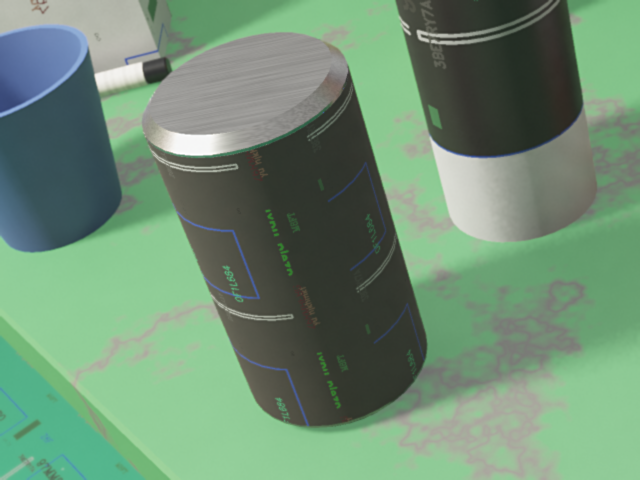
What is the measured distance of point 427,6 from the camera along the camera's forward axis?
0.427 m

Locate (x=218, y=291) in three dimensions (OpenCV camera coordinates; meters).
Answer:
(-0.033, 0.017, 0.400)

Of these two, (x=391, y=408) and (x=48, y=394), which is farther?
(x=48, y=394)

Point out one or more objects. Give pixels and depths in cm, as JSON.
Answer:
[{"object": "can", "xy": [290, 225], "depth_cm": 37.2}]

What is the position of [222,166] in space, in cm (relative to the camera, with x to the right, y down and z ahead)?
(-2.8, -2.1, 35.9)

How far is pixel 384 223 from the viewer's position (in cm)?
39.9

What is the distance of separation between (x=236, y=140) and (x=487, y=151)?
13.2cm

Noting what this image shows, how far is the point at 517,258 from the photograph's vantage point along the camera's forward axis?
18.57 inches

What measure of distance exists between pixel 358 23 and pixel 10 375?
106.5cm

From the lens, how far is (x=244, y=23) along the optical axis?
27.46 inches

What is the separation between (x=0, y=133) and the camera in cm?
51.4

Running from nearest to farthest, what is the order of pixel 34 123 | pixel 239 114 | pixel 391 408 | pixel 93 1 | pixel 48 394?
pixel 239 114 → pixel 391 408 → pixel 34 123 → pixel 93 1 → pixel 48 394

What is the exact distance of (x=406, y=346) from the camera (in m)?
0.419

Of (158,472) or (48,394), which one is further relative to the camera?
(48,394)

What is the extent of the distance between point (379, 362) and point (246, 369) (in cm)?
4.6

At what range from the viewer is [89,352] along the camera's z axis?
19.53 inches

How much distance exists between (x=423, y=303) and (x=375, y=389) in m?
0.060

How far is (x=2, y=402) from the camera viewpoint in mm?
1557
